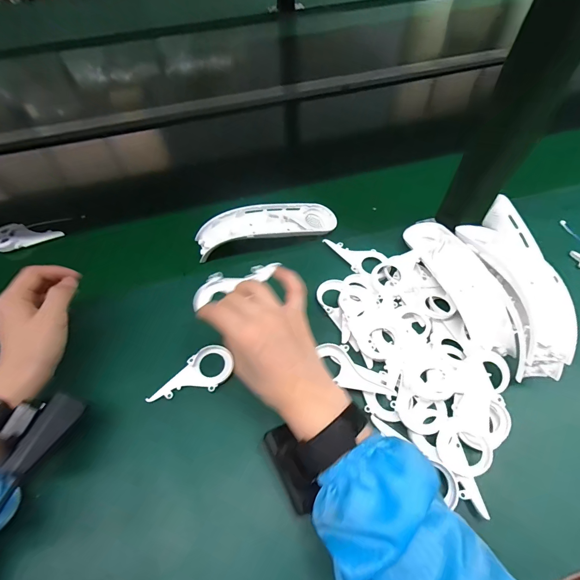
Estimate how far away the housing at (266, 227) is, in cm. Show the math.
Edges: (196, 240), (330, 210)
True span ≈ 19.3 cm
Span in pixels = sqrt((330 - 196)^2 + (240 - 210)^2) = 137 px
Focal length ≈ 340 px
Depth = focal length * true span / span in pixels = 340 * 19.3 / 137 = 47.9 cm
